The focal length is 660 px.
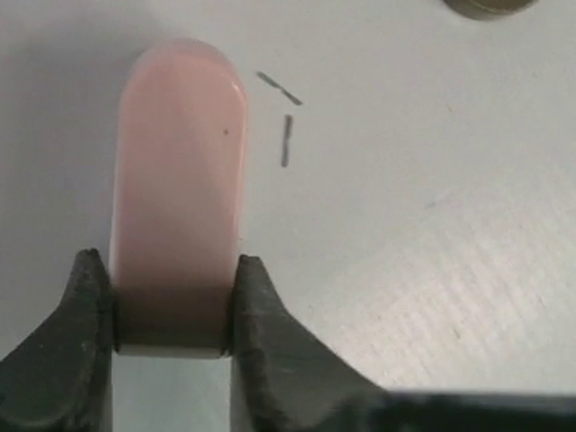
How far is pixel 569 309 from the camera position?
0.582 feet

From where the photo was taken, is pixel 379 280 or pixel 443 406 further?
pixel 379 280

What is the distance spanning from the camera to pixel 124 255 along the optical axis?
11.4 centimetres

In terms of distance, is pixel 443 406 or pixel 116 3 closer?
pixel 443 406

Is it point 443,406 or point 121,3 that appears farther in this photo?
point 121,3

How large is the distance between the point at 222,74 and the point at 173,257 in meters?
0.03

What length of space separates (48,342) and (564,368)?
0.14m

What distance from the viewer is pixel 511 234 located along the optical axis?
17.3cm

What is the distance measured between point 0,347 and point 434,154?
0.11m

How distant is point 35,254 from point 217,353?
5.3 cm

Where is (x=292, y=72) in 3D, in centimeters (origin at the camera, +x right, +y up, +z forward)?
(0.0, 3.4, 15.8)

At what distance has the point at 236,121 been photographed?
11.1 centimetres

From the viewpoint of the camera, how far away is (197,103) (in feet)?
0.36

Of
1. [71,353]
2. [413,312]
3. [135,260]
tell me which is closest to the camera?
[71,353]

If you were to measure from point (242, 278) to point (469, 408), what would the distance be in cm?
9.1

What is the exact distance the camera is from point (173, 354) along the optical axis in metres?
0.12

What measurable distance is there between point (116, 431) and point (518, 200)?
12.2cm

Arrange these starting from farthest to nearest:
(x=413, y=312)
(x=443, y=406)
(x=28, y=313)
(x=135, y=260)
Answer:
(x=413, y=312)
(x=28, y=313)
(x=135, y=260)
(x=443, y=406)

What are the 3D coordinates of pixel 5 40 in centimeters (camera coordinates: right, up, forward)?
(-6.5, 4.0, 14.2)

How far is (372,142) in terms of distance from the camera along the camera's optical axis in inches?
6.44

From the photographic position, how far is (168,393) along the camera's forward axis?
0.15 metres

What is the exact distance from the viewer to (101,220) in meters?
0.15

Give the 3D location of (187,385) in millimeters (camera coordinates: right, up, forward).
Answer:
(-24, -40, 156)
